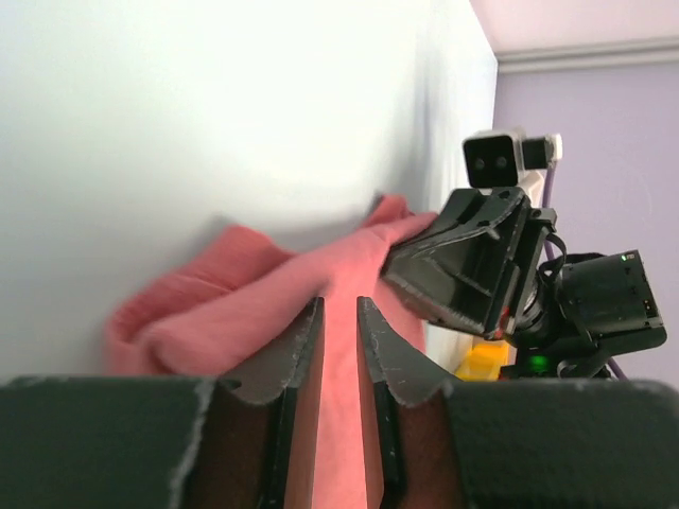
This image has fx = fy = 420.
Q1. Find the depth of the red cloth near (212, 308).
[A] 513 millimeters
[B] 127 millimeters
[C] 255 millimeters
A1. B

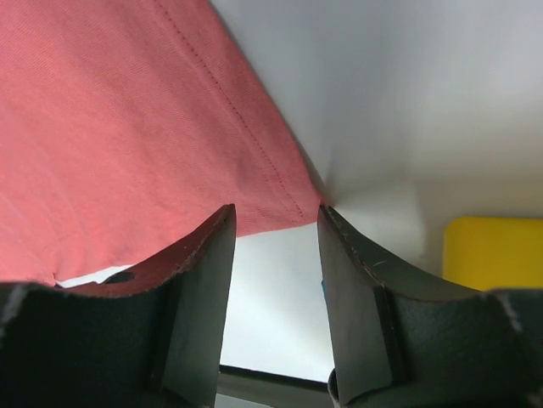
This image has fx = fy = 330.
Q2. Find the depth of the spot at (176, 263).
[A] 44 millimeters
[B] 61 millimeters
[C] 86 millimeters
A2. C

